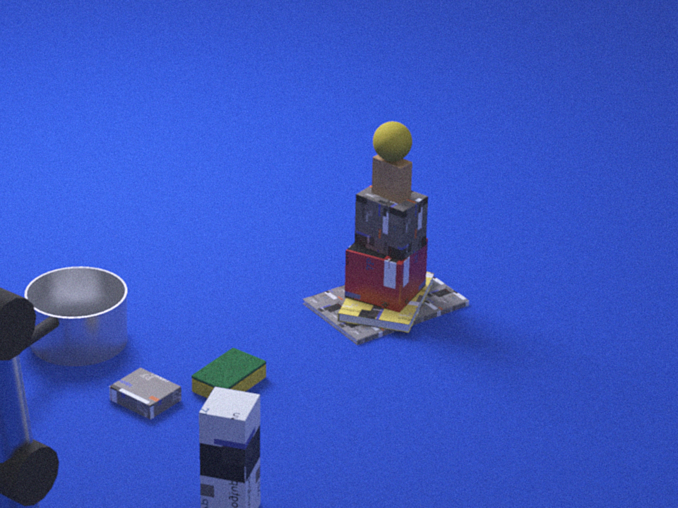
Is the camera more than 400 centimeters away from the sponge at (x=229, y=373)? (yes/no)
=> No
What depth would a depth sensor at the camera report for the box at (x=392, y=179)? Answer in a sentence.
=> Seen from the camera, the box at (x=392, y=179) lies at a depth of 338 centimeters.
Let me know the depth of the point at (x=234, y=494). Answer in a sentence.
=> In this image, the depth of the point at (x=234, y=494) is roughly 293 centimeters.
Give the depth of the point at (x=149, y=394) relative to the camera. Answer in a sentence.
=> The distance between the lens and the point at (x=149, y=394) is 322 centimeters.
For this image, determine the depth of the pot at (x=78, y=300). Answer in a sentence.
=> The estimated depth of the pot at (x=78, y=300) from the camera is 346 centimeters.
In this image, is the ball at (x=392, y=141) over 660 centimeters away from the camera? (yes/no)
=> No
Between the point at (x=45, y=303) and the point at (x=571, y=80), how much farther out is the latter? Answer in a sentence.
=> Along the optical axis, the point at (x=571, y=80) lies beyond the point at (x=45, y=303) by 94 centimeters.
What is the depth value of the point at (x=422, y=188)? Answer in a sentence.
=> Looking through the camera, the point at (x=422, y=188) is about 392 centimeters away.
